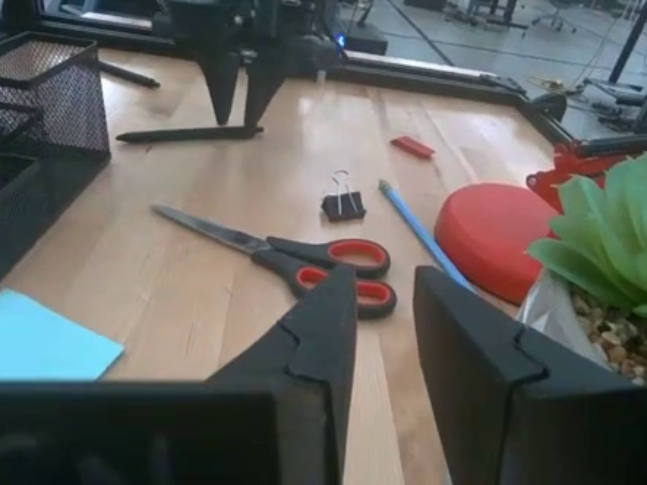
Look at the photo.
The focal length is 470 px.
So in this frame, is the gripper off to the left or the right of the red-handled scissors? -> right
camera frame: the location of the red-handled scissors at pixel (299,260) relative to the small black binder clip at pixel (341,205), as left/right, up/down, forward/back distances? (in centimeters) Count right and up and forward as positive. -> [-3, -4, -7]
